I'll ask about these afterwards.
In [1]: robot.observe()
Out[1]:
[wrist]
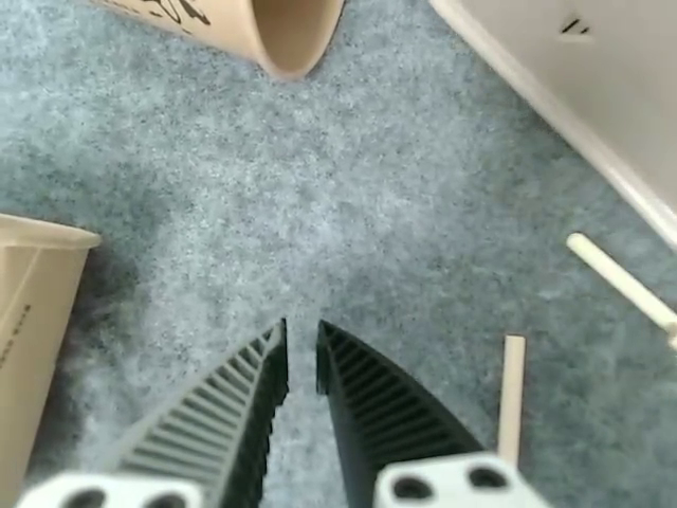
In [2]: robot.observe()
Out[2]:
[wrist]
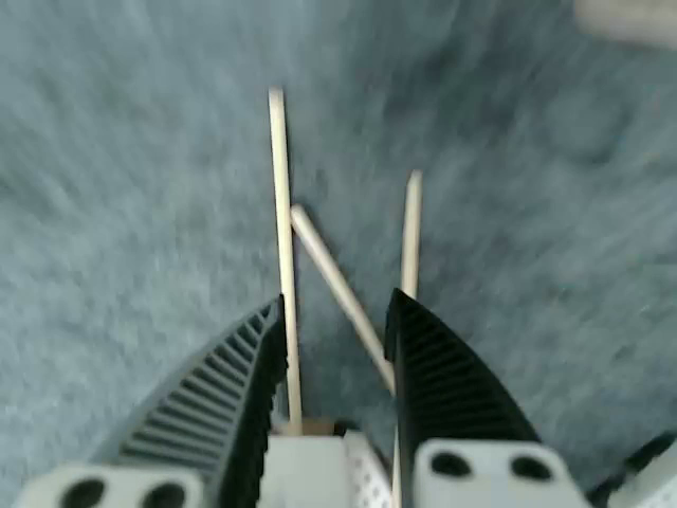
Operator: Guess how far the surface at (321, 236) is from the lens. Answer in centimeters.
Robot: 20.9
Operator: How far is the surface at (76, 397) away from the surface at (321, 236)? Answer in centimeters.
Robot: 14.0
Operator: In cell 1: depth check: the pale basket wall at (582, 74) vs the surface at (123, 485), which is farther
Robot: pale basket wall at (582, 74)
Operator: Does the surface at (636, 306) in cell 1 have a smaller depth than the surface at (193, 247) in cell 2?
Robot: Yes.
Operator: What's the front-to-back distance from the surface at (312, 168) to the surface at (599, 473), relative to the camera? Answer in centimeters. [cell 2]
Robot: 4.6
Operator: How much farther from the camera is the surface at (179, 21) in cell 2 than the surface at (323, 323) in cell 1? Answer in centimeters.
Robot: 5.6
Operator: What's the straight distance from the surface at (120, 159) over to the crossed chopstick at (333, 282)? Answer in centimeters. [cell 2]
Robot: 10.3
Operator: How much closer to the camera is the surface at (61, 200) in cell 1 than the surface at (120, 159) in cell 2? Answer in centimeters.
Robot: 3.4
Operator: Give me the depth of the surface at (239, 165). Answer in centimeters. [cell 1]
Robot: 16.1
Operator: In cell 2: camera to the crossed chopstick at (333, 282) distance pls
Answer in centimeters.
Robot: 21.1
